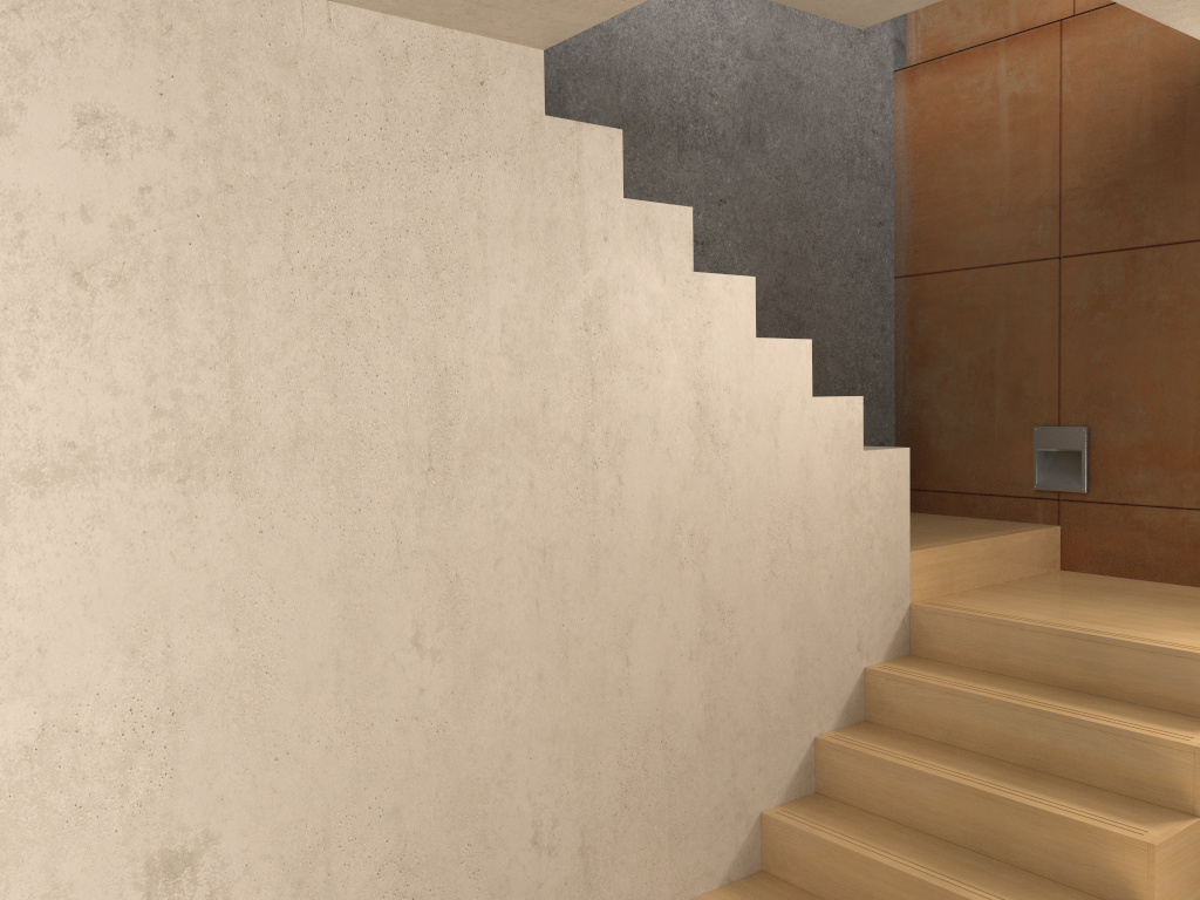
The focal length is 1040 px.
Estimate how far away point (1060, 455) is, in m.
4.15
